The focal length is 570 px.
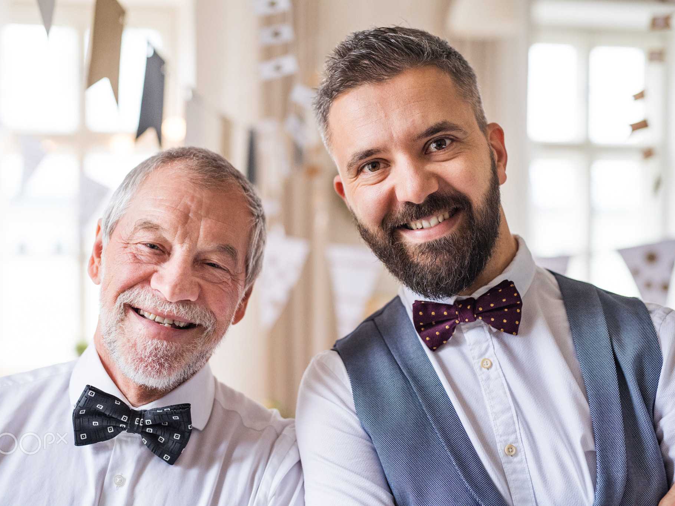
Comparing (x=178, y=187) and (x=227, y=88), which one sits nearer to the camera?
(x=178, y=187)

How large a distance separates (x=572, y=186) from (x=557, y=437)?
3.63 metres

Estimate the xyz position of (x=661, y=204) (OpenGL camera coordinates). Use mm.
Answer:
(2431, 365, -4313)

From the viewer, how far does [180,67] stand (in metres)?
4.28

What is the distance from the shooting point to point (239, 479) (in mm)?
1239

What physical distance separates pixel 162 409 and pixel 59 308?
325cm

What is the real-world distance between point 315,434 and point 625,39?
13.9 ft

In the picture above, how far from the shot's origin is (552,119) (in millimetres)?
4360

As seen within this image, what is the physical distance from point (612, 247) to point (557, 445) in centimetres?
364

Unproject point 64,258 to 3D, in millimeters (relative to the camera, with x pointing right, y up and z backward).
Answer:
(-1962, -42, -4074)

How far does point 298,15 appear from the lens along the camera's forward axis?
4.12 metres

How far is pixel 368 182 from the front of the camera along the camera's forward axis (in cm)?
126

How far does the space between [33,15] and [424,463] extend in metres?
4.32

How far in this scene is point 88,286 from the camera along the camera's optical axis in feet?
13.5

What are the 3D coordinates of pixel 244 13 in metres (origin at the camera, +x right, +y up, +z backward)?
(-0.66, 1.70, -4.04)

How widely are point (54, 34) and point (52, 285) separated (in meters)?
1.82

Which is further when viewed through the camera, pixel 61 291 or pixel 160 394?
pixel 61 291

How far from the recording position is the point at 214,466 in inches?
49.0

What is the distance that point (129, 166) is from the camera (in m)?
4.24

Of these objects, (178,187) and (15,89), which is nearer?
(178,187)

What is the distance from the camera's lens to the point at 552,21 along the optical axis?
431cm
